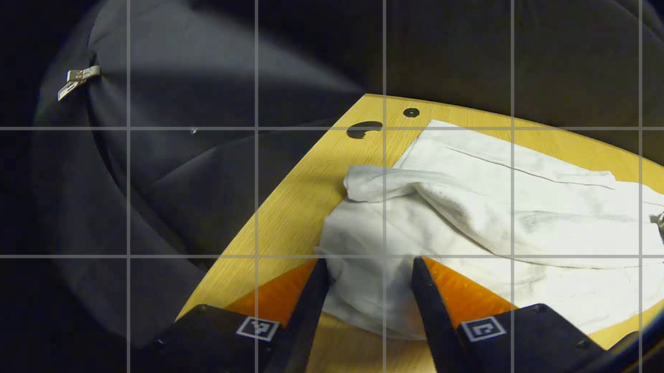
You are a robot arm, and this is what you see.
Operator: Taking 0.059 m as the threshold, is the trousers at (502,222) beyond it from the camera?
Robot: Yes.
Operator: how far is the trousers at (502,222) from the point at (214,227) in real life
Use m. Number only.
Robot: 0.496
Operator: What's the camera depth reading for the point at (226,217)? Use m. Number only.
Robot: 0.447
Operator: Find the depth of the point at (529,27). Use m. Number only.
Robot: 0.109
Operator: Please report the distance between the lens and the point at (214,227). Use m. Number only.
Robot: 0.446
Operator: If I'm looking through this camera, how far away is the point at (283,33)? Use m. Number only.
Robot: 0.252
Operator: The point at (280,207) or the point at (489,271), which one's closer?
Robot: point at (489,271)
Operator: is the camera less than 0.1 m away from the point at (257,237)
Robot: No.
